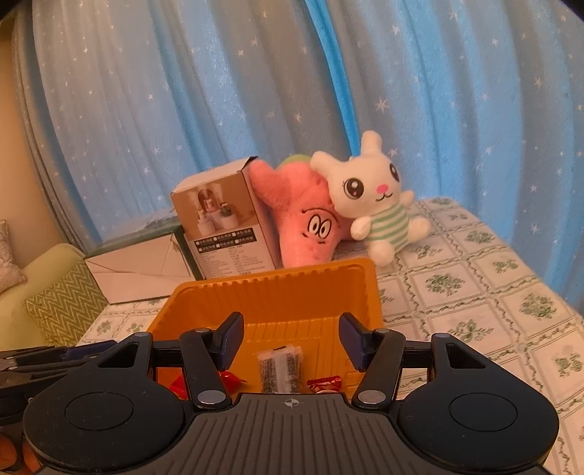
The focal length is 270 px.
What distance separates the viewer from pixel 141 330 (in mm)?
418

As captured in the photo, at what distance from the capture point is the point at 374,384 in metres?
0.062

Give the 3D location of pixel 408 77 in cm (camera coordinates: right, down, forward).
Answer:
(23.3, -34.7, 42.4)

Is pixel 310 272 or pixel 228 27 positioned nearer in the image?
pixel 310 272

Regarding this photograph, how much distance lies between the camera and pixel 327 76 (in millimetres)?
470

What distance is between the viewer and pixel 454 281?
316 millimetres

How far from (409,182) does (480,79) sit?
316 millimetres

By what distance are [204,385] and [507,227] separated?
2.609 feet

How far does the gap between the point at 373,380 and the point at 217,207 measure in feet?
1.287

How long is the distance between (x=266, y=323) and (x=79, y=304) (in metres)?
1.050

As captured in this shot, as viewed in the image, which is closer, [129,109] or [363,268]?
[363,268]

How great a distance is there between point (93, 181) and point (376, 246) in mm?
1186

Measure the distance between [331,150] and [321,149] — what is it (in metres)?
0.023

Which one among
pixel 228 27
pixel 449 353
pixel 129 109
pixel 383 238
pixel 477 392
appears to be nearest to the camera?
pixel 477 392

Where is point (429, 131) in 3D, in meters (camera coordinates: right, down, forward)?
(0.288, -0.253, 0.478)

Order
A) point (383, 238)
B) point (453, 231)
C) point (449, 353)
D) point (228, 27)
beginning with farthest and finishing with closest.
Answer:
point (228, 27), point (453, 231), point (383, 238), point (449, 353)

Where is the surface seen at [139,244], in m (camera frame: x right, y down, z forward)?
(-0.274, -0.015, 0.439)

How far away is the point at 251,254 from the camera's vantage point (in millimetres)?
453

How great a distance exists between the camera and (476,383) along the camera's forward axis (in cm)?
5.3

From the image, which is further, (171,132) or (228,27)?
(171,132)

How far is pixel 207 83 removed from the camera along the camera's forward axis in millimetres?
580

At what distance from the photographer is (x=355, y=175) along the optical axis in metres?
0.365

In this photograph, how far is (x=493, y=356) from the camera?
0.207m
